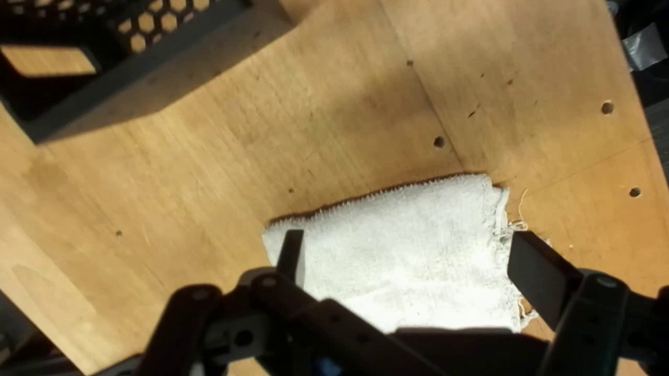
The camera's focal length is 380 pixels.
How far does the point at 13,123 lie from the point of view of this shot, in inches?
13.0in

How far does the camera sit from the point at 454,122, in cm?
31.8cm

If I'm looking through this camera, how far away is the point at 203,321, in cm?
9.6cm

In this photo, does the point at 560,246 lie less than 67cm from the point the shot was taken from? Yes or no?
yes

